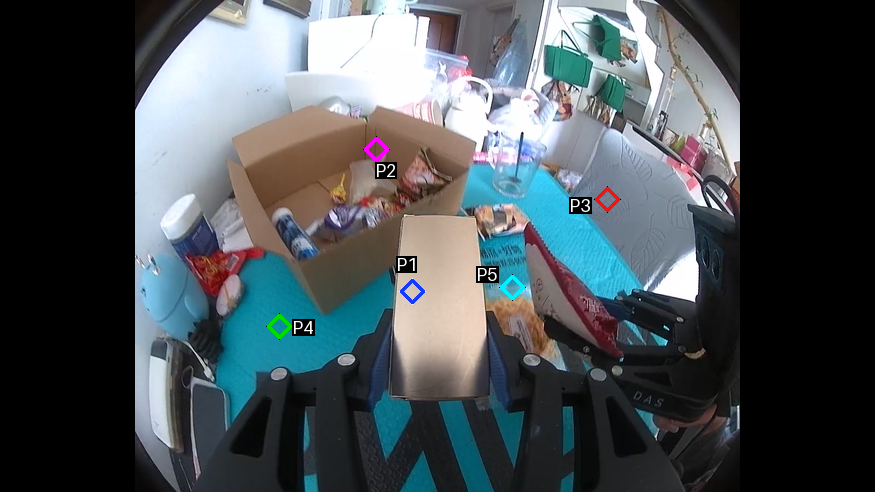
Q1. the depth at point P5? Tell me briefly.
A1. Looks like 24.4 cm.

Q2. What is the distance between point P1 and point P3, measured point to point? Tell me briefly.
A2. Estimated: 65.7 cm.

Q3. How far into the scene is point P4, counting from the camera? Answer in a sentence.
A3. It's 19.6 cm away.

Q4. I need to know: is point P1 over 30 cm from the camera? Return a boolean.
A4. False

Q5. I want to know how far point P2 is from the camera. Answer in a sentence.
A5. It's 38.0 cm away.

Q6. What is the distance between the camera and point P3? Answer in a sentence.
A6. The depth is 50.9 cm.

